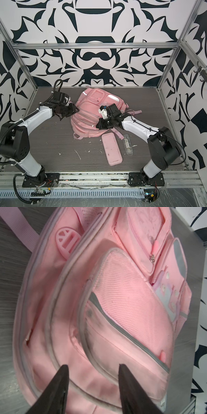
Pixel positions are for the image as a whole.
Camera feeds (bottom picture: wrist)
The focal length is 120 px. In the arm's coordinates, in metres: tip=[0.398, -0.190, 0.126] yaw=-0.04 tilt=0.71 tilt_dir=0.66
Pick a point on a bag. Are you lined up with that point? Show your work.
Bag: pixel (120, 314)
Going straight down, the gripper lands at: (52, 338)
Gap right in the picture ≈ 0.073 m
Gap up in the picture ≈ 0.038 m
Picture right, in the arm's axes = (cos(yaw), sin(yaw)) = (cos(-0.04), sin(-0.04)) = (0.999, -0.040)
Picture up, in the arm's axes = (-sin(yaw), cos(yaw)) = (0.040, 0.999)
Move = gap right × picture right + gap up × picture up = 0.073 × (0.999, -0.040) + 0.038 × (0.040, 0.999) = (0.074, 0.035) m
Goal = tip + move = (0.398, -0.190) + (0.074, 0.035) = (0.472, -0.155) m
Distance to move = √(0.074² + 0.035²) = 0.082 m
Lined up (within 0.02 m)? 0.082 ≥ 0.02, so no
